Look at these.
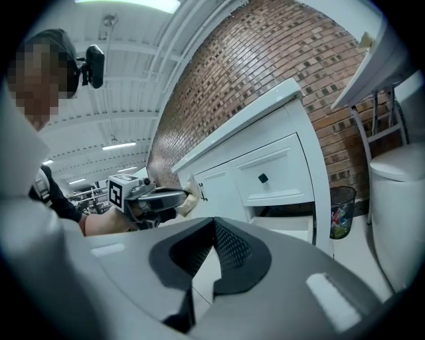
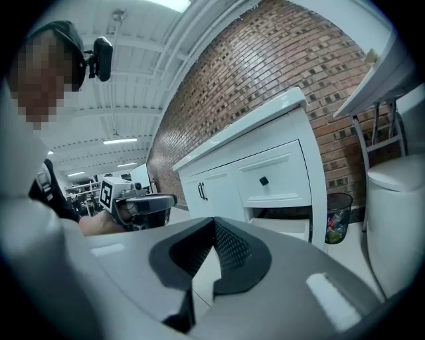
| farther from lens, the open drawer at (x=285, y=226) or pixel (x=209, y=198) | pixel (x=209, y=198) |
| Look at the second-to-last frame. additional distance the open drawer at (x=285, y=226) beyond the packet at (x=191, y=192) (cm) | 13.1 |
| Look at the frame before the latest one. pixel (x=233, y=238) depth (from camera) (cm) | 6.7 |
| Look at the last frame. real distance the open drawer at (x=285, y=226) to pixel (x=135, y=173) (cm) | 473.2 |
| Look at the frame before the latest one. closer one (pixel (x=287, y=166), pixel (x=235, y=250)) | pixel (x=235, y=250) |
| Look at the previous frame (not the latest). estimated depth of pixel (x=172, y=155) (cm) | 215.6 |
